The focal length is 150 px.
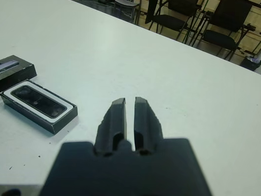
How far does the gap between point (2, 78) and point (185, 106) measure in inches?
13.30

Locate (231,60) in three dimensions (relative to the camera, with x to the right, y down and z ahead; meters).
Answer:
(1.590, -0.596, 2.346)

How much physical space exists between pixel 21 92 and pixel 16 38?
9.98 inches

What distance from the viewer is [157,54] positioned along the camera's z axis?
1.556 feet

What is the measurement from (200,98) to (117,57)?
24.0cm

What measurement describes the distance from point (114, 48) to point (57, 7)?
0.379 metres

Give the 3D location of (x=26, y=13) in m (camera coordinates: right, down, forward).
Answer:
(-0.364, -0.298, 0.522)

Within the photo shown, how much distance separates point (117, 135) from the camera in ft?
0.250

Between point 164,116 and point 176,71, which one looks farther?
point 176,71

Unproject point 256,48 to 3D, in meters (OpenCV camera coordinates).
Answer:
(1.798, -0.702, 2.110)

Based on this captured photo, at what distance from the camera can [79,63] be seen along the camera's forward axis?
1.160ft

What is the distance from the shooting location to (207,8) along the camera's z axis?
2.195m

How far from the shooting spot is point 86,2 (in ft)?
10.624

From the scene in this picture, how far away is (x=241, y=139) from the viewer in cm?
27.5

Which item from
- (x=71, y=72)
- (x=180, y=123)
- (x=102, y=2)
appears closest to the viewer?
(x=180, y=123)

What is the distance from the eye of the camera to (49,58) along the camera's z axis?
1.133 feet

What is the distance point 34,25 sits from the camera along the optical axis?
46.1cm

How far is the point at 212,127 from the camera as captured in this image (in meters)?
0.284

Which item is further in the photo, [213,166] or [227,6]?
[227,6]

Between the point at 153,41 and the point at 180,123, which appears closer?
the point at 180,123

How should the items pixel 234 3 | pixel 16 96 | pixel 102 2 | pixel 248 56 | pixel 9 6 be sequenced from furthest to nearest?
pixel 102 2
pixel 248 56
pixel 234 3
pixel 9 6
pixel 16 96

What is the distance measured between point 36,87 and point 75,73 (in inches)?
3.79

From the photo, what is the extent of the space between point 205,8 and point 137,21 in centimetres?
104.9
